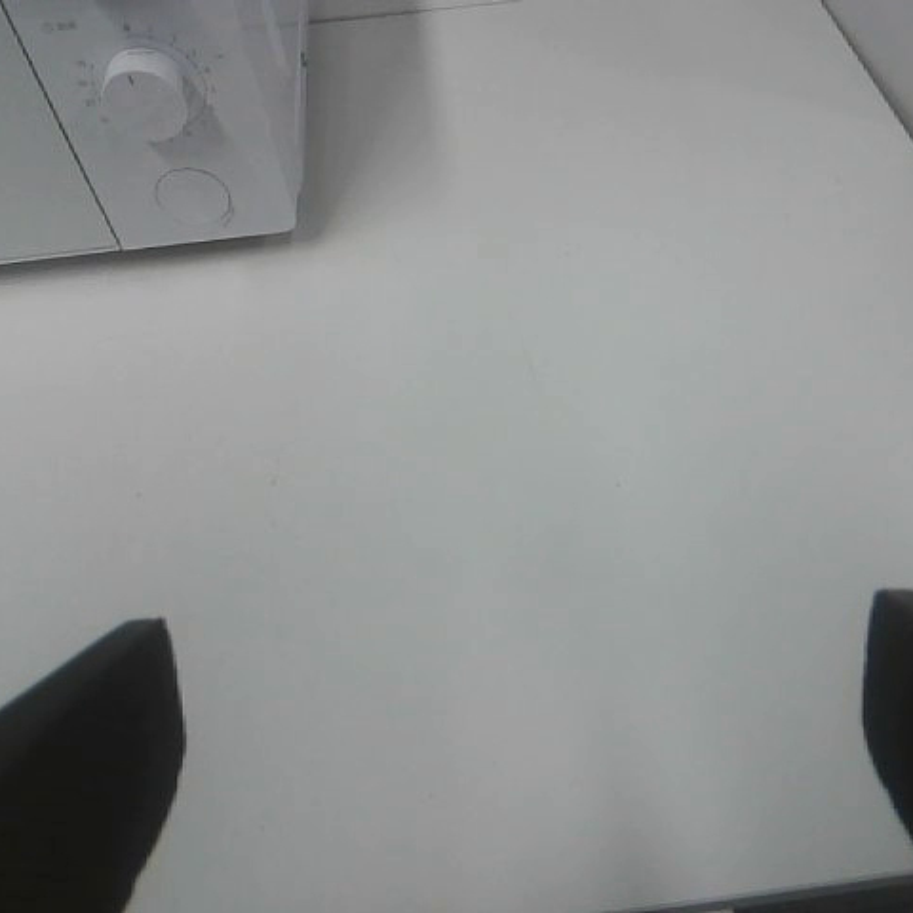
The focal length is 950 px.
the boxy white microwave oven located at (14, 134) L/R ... left
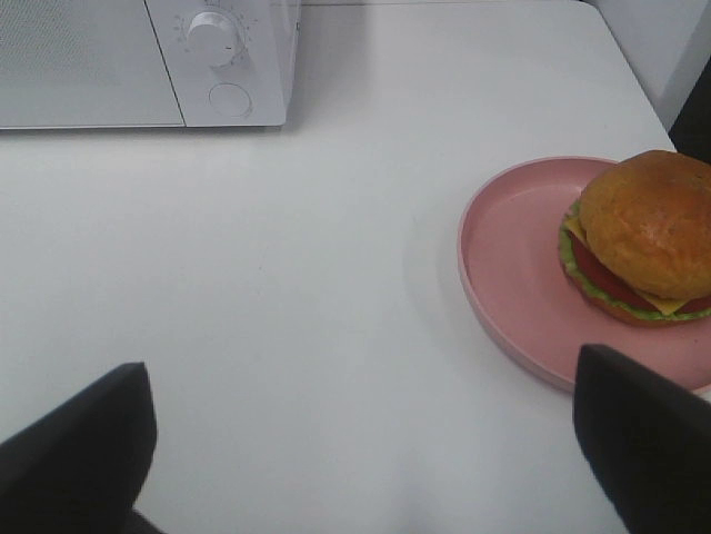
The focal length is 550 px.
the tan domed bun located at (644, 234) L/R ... right
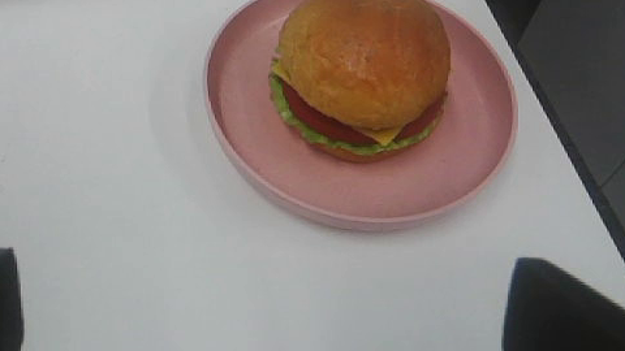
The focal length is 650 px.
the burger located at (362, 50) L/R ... right
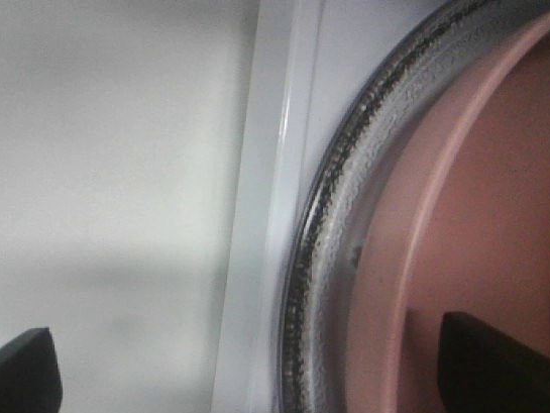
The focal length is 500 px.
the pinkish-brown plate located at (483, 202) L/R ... right
